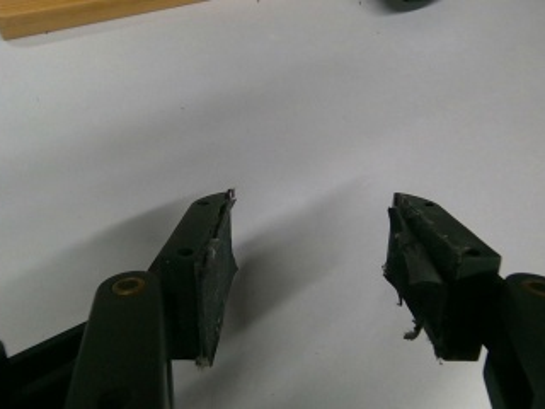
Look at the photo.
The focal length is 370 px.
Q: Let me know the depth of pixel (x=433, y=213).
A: 3.4 inches
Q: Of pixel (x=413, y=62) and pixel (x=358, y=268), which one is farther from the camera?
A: Pixel (x=413, y=62)
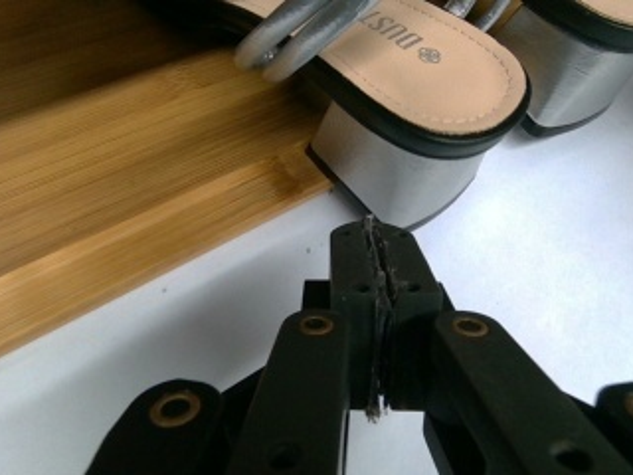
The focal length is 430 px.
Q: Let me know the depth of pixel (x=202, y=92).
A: 6.8 inches
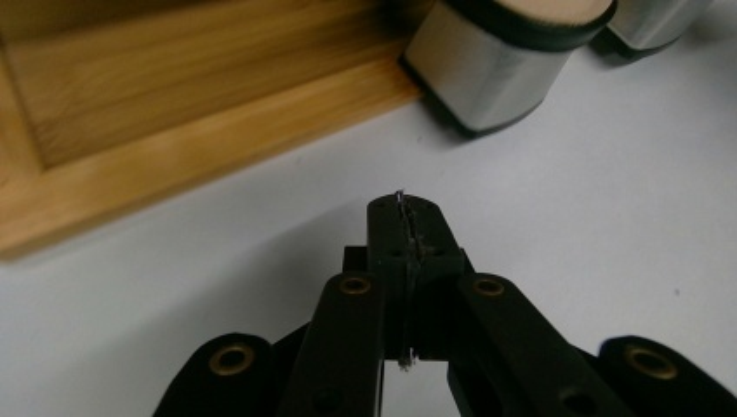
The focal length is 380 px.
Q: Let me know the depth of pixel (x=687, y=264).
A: 6.4 inches
